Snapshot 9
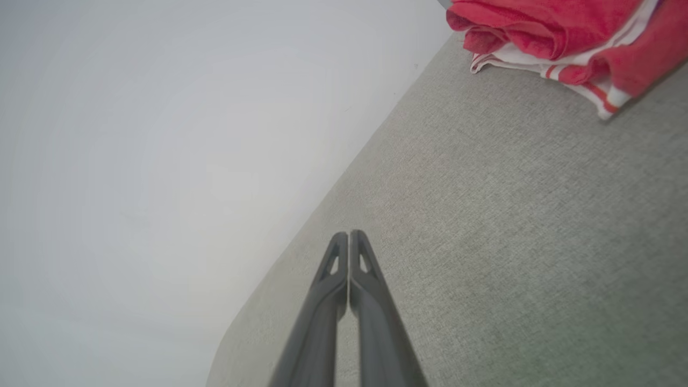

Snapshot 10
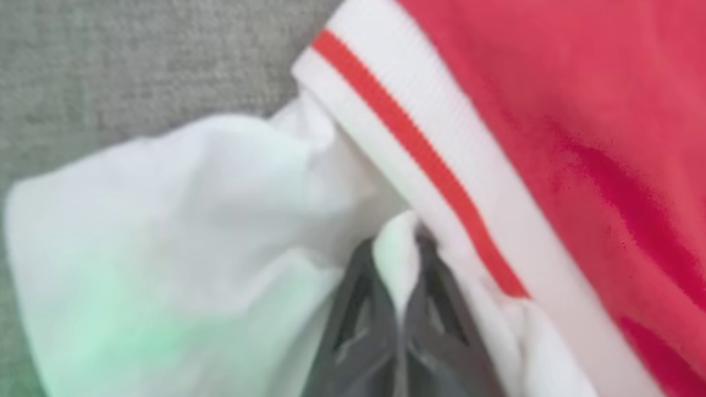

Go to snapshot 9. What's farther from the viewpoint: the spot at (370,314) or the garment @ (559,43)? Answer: The garment @ (559,43)
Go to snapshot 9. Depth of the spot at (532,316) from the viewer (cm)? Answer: Around 12.8 cm
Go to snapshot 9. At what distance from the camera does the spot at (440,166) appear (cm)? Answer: Around 23.1 cm
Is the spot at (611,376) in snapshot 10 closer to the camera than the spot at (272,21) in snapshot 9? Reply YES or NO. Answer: YES
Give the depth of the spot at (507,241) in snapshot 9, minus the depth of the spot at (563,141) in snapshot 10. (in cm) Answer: 5.2 cm
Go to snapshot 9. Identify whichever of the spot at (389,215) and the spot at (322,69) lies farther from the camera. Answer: The spot at (322,69)
